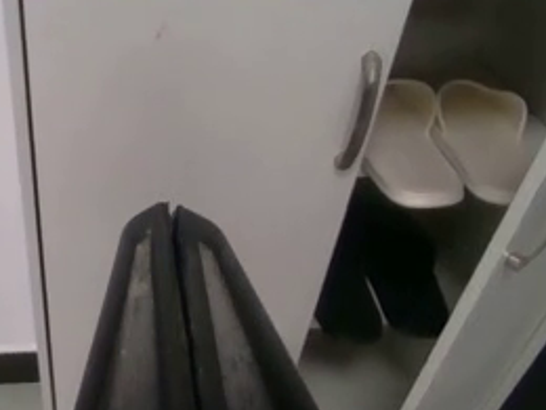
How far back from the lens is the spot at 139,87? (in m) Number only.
0.443
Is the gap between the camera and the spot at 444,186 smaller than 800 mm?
Yes
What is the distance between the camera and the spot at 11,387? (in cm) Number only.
100.2
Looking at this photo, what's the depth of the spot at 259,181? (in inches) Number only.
20.8
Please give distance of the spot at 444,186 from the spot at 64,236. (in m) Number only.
0.312
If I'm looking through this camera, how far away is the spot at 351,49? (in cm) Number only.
47.8
